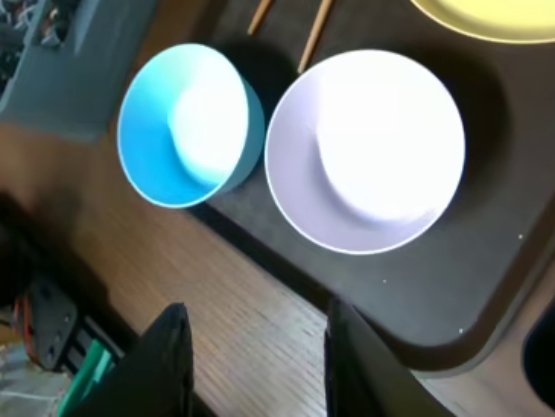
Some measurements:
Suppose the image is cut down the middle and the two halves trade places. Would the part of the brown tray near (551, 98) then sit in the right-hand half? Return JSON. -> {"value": "no"}
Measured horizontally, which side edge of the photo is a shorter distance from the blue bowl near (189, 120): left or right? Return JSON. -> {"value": "left"}
